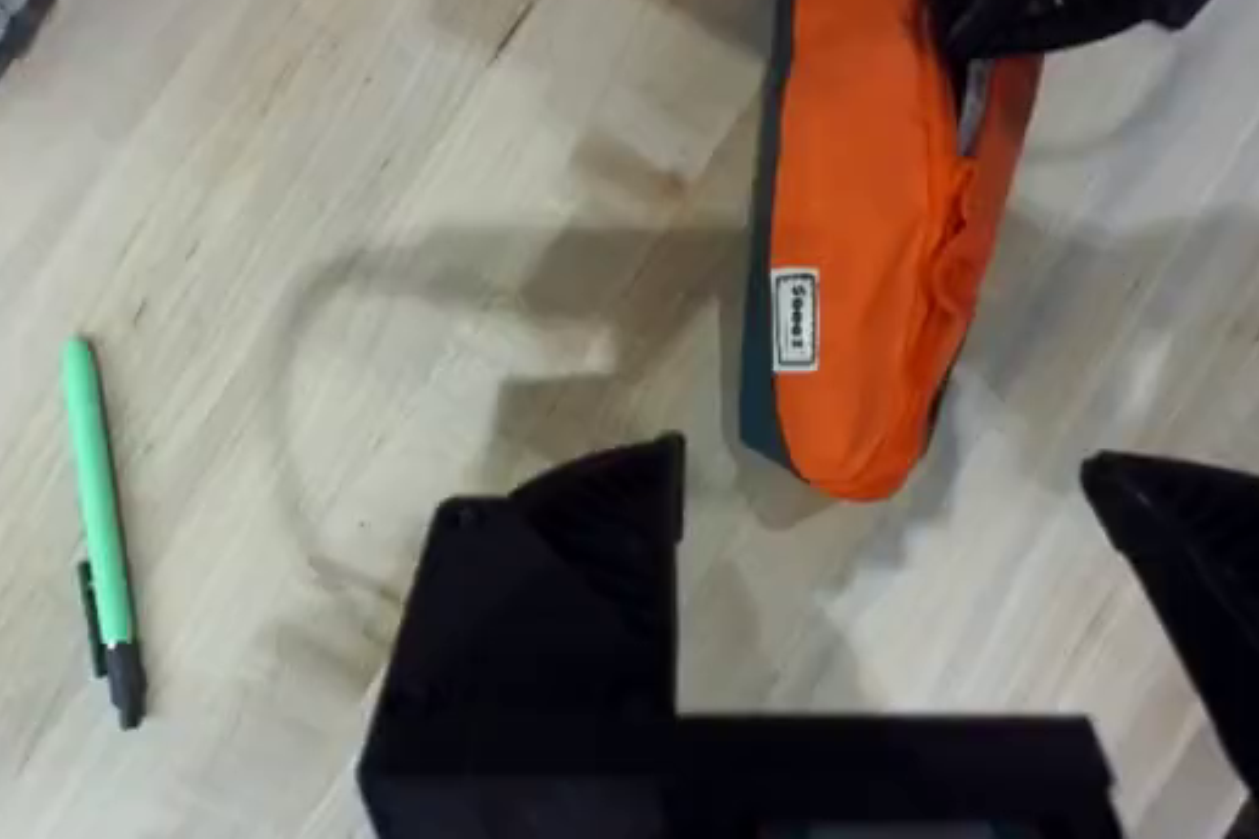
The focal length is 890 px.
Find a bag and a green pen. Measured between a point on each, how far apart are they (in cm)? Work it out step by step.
Bag: at (862, 252), depth ≈ 29.5 cm
Green pen: at (98, 510), depth ≈ 32.3 cm
Difference across the image ≈ 28.6 cm
Depth difference = 32.3 - 29.5 = 2.8 cm
Distance = sqrt(difference across the image^2 + depth difference^2) = sqrt(28.6^2 + 2.8^2) = 28.7 cm
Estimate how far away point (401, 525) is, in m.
0.35
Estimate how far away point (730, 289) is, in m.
0.36
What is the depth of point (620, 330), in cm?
35.6
